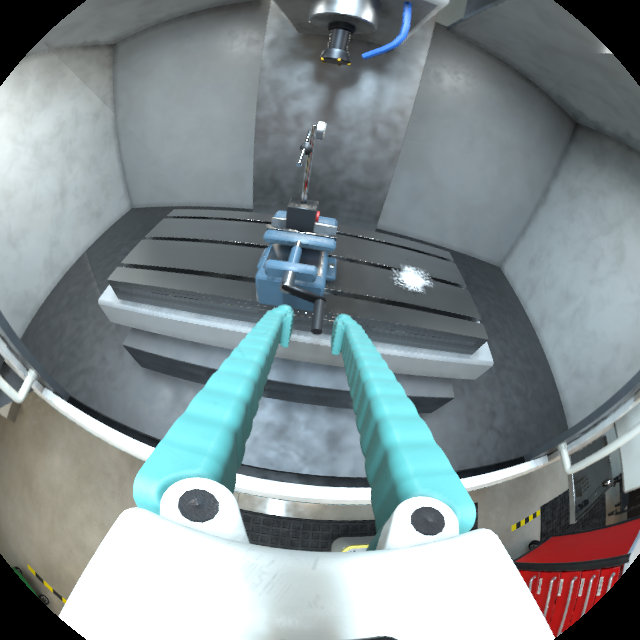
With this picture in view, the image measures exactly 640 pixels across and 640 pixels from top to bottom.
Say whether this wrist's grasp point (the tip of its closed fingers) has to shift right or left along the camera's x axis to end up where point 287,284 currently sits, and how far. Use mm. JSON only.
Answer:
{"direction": "left", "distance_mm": 41}

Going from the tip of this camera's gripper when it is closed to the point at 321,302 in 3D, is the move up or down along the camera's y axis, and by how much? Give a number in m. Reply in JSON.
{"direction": "up", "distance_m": 0.040}

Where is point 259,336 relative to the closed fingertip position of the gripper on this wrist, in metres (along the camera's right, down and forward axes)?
(-0.037, 0.001, -0.124)

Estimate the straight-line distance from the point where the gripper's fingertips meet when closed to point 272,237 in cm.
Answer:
24.9

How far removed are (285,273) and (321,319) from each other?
0.323 ft

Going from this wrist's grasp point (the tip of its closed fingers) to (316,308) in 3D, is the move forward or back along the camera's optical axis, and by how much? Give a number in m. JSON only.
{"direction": "forward", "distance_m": 0.069}

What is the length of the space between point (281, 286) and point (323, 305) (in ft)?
0.239

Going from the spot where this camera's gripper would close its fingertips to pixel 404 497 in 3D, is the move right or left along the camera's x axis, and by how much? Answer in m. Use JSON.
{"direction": "right", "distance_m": 0.034}

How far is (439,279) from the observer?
62.3 cm

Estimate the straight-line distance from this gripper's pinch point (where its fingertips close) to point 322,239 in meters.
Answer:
0.240

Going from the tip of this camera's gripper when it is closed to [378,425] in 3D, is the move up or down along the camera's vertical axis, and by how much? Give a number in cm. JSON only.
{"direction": "down", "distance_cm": 3.4}

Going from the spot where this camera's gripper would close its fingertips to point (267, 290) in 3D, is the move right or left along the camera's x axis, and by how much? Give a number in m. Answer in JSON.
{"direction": "left", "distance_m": 0.087}

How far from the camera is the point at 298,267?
1.277 feet

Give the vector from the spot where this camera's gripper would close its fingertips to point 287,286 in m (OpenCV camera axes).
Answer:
(-0.041, -0.064, 0.066)

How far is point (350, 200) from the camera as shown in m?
0.968

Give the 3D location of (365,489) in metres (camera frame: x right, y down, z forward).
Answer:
(0.084, 0.314, 0.360)

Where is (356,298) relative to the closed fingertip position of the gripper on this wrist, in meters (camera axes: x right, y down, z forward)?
(0.093, -0.061, 0.238)

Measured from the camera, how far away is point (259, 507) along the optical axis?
0.895 meters

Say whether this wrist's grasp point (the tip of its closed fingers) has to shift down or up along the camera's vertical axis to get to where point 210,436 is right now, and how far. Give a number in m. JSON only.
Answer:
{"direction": "down", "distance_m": 0.025}

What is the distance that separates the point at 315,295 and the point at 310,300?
0.013 metres
